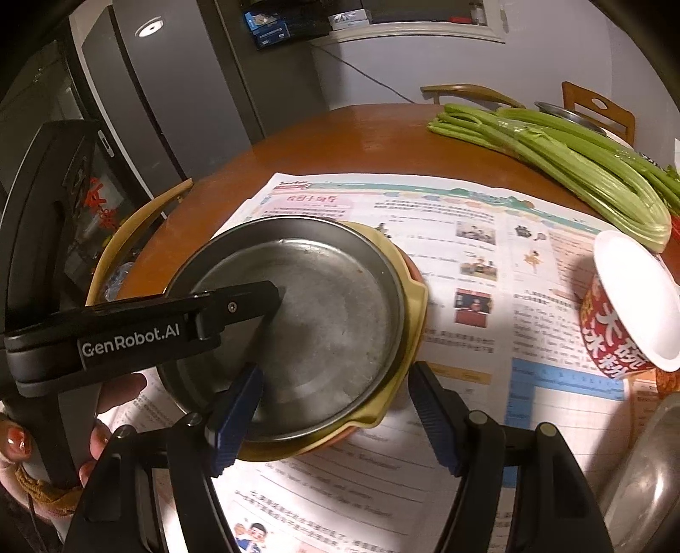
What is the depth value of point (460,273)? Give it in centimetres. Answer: Roughly 16.9 cm from the viewpoint.
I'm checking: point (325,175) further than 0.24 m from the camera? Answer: Yes
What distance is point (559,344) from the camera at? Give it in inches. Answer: It's roughly 4.7 in from the lens.
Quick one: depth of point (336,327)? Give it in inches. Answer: That's 5.4 in.
